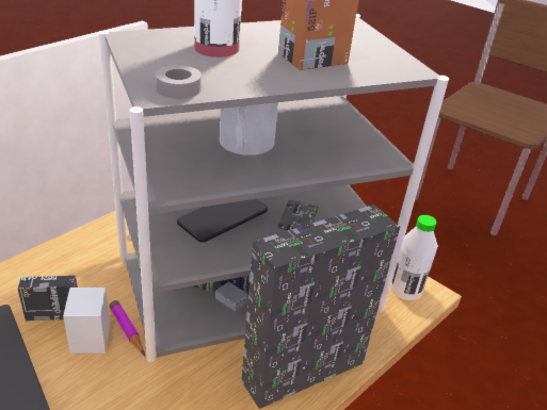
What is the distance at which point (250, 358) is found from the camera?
856mm

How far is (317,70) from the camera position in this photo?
31.89 inches

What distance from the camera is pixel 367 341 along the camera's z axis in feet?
3.050

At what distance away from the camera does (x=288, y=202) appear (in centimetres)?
104.9

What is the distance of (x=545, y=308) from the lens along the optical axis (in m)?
2.323

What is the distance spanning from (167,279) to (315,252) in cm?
24.5

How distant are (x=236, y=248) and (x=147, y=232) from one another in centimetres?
19.3

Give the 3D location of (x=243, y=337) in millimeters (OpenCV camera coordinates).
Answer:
(-50, 219, 982)

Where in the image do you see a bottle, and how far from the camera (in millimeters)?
(415,260), 1043 millimeters

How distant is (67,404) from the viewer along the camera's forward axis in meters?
0.849

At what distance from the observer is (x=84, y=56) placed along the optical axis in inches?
55.06

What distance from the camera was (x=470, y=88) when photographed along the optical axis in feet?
9.164

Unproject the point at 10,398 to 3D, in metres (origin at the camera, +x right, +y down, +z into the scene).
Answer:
(-0.381, 0.281, 0.833)

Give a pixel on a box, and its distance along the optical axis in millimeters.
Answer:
[319,11], 770 millimeters

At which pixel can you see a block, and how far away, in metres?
(231, 296), 1.023 metres
